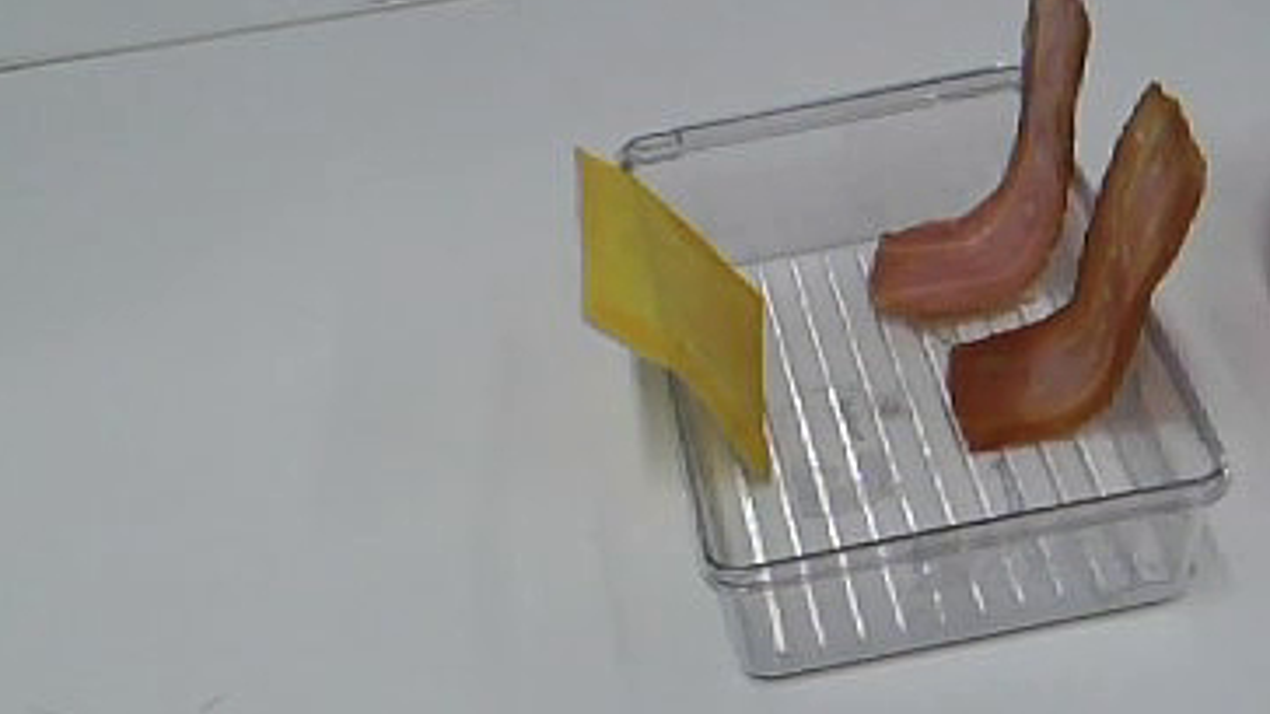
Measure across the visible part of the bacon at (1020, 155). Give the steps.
Real size ≈ 9.5 cm
Opposite edges: (924, 323), (1091, 35)
Size in the image = √((1091 - 924)² + (323 - 35)²) = 333 px
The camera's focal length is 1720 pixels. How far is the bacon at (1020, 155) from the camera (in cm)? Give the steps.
Depth = focal length × real size / size in the image = 1720 × 9.5 / 333 = 49.1 cm
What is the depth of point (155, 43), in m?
0.69
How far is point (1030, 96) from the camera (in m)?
0.51
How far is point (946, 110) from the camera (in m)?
0.55
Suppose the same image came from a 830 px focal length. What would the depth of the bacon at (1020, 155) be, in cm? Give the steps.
Depth = focal length × real size / size in the image = 830 × 9.5 / 333 = 23.7 cm
